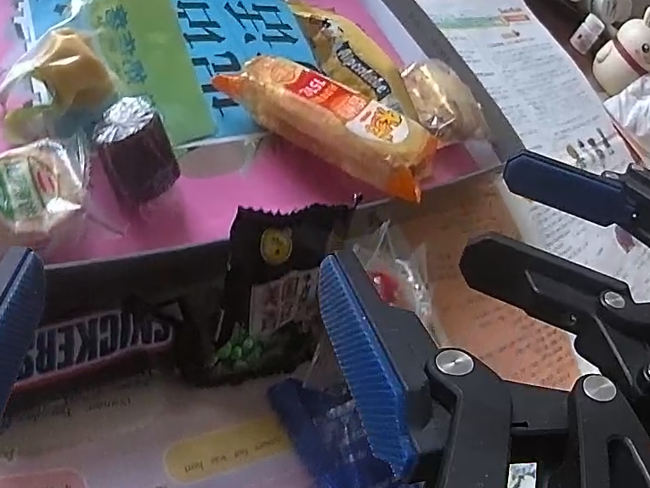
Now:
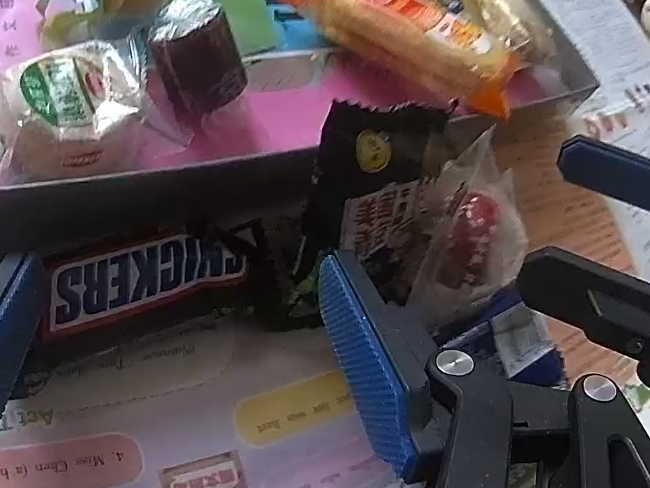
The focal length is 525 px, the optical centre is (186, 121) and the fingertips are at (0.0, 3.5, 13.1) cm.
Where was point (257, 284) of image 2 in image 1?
[183, 349]
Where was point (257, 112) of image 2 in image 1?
[189, 199]
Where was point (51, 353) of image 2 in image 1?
[13, 402]
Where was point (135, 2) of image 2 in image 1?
[84, 98]
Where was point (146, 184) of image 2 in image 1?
[85, 271]
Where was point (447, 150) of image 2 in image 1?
[350, 238]
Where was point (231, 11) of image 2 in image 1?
[168, 107]
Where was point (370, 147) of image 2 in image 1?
[273, 243]
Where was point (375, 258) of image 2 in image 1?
[284, 330]
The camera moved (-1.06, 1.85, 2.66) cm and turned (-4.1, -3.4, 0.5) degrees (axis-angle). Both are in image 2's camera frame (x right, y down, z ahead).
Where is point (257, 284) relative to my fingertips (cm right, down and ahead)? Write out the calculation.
Same point in image 1: (183, 349)
Lens distortion: too large to triangulate
Depth ≈ 14.1 cm
Right of the camera ≈ 2.0 cm
Down from the camera ≈ 4.6 cm
From the fingertips = (right, down, depth) − fingertips = (2.0, 4.6, 14.1) − (0.0, 3.5, 13.1) = (2.0, 1.1, 1.0) cm
Between the fingers? maybe
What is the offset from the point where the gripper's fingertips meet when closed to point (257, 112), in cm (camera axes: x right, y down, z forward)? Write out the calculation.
Same point in image 1: (189, 199)
Lens distortion: small
With the camera's turn undone = (189, 199) rotated by (4.1, 3.4, -0.5) degrees = (221, 161)
Parallax in y = 161 − 112 = 49 px
Pixels from centre = 161 − 121 = 40 px
Depth = (focal length × move down − pixels from centre × move ahead) ÷ parallax = (525 × 1.85 − 40 × 2.66) ÷ 49 = (971.25 − 106.4) ÷ 49 = 864.85 ÷ 49 = 17.7 cm
Right of the camera = (x − centre x) × depth ÷ focal length = (257 − 186) × 17.7 ÷ 525 = 2.4 cm
Down from the camera = (y − centre y) × depth ÷ focal length = (112 − 121) × 17.7 ÷ 525 = -0.3 cm
From the fingertips = (right, down, depth) − fingertips = (2.4, -0.3, 17.7) − (0.0, 3.5, 13.1) = (2.4, -3.8, 4.6) cm
Between the fingers? no
